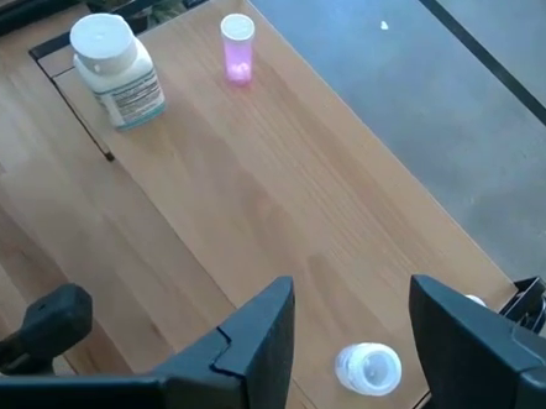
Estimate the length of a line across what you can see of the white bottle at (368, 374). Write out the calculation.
True size ~ 3.4 cm
Endpoints: (368, 342), (368, 396)
Size in pixels = 396 - 342 = 54 px
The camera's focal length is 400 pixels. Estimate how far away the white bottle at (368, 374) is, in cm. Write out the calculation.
Depth = focal length * true size / size in pixels = 400 * 3.4 / 54 = 25.2 cm
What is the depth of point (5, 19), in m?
0.501
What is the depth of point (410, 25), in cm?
178.3
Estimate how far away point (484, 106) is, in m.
1.698
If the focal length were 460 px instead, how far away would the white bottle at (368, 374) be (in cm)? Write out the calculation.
Depth = focal length * true size / size in pixels = 460 * 3.4 / 54 = 29.0 cm
